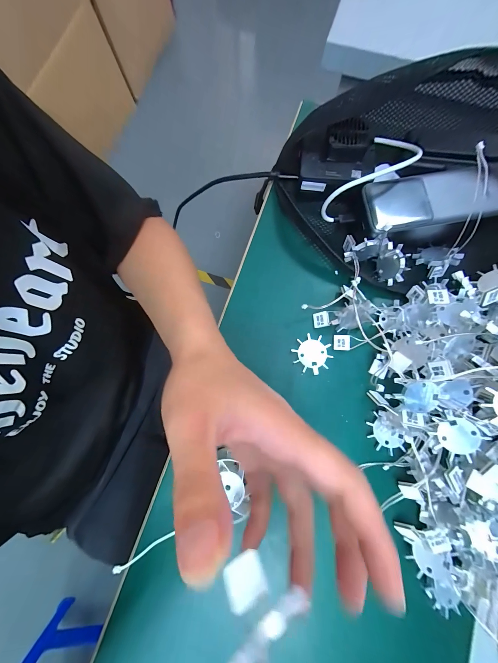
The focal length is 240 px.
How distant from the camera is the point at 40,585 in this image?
0.842 meters

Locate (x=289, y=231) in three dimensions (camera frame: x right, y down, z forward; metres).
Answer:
(0.048, -0.119, 0.288)

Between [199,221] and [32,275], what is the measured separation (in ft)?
0.911

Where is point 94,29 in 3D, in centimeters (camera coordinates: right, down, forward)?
(-53.6, -104.8, 84.3)

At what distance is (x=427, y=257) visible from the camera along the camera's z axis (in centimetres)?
25.1

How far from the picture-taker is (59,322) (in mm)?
220

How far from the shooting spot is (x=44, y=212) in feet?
0.630

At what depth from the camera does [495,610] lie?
201 millimetres

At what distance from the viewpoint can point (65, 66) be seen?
99.7 centimetres

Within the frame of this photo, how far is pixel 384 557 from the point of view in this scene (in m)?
0.107

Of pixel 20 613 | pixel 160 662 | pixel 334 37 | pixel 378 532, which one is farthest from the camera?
pixel 20 613

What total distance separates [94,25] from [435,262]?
1.343m

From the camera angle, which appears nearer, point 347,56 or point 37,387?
point 37,387

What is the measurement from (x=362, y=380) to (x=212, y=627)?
0.267 m

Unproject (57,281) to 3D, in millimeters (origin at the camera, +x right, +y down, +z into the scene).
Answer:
(-165, -43, 209)

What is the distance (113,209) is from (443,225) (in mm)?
322

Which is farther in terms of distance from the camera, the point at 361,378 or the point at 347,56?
the point at 347,56

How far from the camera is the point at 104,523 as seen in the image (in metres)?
0.393

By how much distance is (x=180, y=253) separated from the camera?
10.56 inches

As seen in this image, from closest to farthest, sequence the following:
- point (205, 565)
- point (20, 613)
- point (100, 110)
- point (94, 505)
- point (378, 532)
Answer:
point (205, 565) → point (378, 532) → point (94, 505) → point (20, 613) → point (100, 110)

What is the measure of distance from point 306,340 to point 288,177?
19.0cm

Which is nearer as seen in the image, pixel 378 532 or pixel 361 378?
pixel 378 532

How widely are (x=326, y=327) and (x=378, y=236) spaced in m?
0.099
